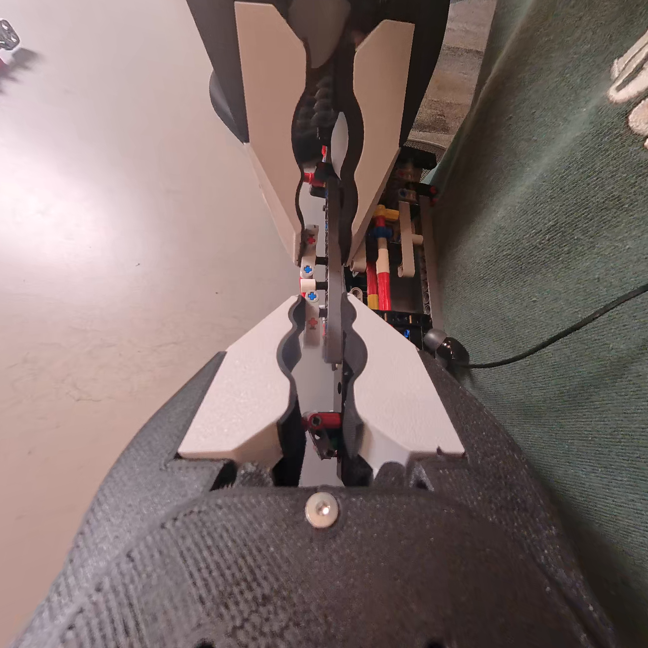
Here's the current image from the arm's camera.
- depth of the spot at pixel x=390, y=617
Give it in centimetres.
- 3.9 centimetres
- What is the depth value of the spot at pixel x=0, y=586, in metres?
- 0.132 metres
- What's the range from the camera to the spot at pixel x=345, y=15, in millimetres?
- 112 millimetres
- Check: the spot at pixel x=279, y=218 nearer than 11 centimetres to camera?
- no
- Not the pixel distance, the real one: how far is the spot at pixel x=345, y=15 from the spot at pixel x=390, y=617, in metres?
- 0.185 metres
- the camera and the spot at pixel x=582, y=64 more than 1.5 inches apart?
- yes
